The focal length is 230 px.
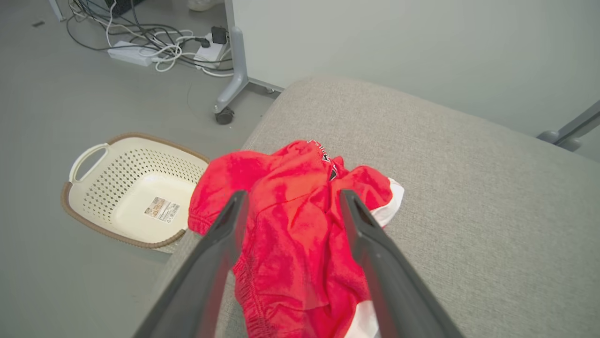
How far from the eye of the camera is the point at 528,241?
243 millimetres

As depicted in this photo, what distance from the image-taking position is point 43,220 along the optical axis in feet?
1.914

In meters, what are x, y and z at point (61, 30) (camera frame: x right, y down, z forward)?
(-1.166, -0.731, 1.031)

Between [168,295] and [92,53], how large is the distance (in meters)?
1.390

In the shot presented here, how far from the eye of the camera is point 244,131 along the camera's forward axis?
0.789 meters

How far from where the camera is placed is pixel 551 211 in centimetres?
26.8

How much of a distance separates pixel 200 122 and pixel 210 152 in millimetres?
144

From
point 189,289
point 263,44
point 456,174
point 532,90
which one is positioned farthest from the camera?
point 263,44

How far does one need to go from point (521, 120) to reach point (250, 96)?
84.9 cm

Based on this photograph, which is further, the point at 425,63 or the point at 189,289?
the point at 425,63

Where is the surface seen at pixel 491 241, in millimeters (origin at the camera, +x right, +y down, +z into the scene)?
(208, 67, 240)

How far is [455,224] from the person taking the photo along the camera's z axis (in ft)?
0.813

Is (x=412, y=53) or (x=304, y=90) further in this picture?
(x=412, y=53)

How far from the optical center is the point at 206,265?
0.067m

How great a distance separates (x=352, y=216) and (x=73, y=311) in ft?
2.388

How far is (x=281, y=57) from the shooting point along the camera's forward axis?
0.706m

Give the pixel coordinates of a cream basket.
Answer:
(122, 183)

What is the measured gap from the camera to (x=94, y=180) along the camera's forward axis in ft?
1.702
